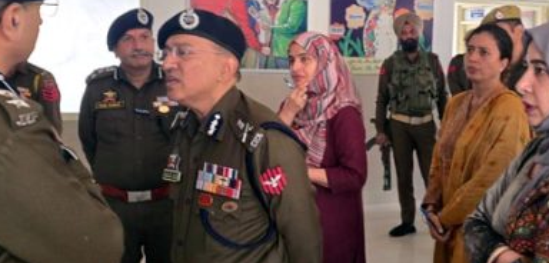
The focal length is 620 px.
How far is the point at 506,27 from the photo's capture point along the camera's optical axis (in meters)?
2.71

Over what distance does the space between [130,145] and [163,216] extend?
36 cm

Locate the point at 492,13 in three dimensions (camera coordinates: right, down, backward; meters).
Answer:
(1.17, -0.63, -3.26)

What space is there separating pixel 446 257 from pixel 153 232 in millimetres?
1271

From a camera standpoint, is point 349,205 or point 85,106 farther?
point 85,106

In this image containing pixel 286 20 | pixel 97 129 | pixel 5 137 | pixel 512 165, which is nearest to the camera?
pixel 5 137

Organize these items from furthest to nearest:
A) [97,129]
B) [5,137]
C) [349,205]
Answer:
[97,129] > [349,205] > [5,137]

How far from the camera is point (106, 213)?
3.74ft

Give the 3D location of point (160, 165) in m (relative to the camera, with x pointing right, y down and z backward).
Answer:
(-0.51, 0.15, -2.82)

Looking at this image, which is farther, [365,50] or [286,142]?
[365,50]

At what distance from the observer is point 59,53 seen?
461 centimetres

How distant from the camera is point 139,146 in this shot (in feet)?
9.23

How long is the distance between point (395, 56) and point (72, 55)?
258 centimetres

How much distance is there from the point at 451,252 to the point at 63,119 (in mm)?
3278

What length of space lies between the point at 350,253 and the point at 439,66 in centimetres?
318

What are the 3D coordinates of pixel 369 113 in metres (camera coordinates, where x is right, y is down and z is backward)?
(0.88, -0.17, -5.68)

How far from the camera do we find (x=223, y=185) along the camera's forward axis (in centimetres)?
171

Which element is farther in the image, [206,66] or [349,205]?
[349,205]

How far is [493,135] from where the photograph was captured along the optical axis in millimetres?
2160

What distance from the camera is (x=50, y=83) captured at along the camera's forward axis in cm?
280

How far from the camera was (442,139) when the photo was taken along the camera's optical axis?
2.54 m

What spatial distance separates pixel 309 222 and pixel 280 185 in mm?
147

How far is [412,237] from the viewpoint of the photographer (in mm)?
4957
